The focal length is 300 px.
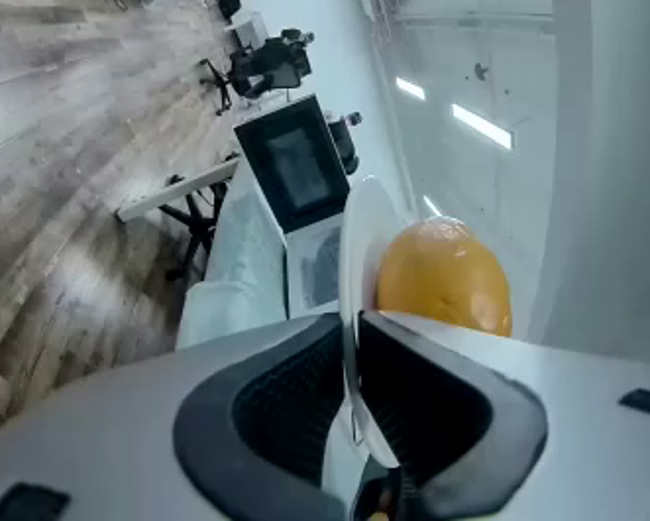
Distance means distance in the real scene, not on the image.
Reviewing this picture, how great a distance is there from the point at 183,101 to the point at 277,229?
78.81 inches

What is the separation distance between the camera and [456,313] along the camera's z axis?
119mm

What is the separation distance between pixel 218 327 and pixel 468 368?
0.485 meters

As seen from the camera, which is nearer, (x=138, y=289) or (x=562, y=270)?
(x=138, y=289)

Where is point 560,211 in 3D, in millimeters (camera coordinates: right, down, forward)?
(1454, -219, 1520)

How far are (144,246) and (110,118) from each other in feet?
2.263

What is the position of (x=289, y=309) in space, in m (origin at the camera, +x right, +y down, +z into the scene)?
(-0.087, 0.123, 0.761)

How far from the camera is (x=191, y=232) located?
5.577 ft

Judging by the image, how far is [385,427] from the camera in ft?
0.360

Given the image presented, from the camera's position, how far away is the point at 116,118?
50.60 inches

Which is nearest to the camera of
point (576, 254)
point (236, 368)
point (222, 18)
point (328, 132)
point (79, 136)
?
point (236, 368)

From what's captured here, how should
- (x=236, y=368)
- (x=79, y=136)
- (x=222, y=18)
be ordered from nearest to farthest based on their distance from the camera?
(x=236, y=368), (x=79, y=136), (x=222, y=18)

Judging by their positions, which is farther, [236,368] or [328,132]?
[328,132]

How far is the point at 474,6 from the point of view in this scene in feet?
8.045

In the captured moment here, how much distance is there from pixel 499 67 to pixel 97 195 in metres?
4.118

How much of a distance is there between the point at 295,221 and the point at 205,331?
484 mm

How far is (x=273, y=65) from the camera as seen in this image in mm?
2668

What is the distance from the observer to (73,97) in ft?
3.232

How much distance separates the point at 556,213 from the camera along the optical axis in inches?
61.38

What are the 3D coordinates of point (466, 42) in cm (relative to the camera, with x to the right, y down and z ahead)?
(196.6, -288.1, 302.9)

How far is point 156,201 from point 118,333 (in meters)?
0.557

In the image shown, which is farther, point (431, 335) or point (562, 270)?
point (562, 270)

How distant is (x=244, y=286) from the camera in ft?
1.867
